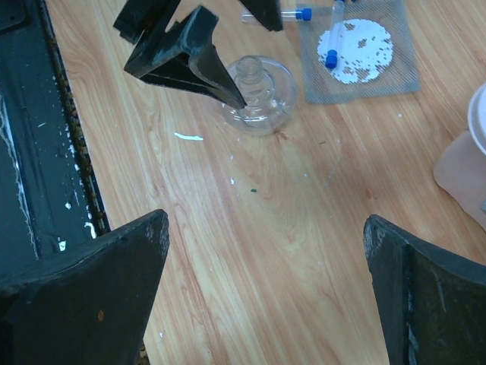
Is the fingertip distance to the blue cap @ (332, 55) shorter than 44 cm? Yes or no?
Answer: yes
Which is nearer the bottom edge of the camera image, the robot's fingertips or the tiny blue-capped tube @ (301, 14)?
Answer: the robot's fingertips
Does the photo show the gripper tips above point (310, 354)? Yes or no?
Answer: yes
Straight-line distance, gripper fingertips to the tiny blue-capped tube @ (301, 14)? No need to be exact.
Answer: 29 cm
